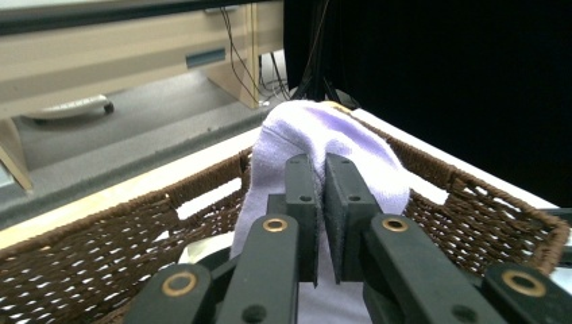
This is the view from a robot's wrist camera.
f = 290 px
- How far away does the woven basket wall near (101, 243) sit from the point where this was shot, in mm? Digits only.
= 251
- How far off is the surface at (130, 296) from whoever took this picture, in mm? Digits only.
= 298
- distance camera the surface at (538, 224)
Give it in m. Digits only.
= 0.251
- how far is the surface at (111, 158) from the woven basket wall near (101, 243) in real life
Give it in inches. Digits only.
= 55.6
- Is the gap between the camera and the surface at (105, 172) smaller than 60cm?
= no
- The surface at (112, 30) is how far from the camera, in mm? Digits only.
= 1182
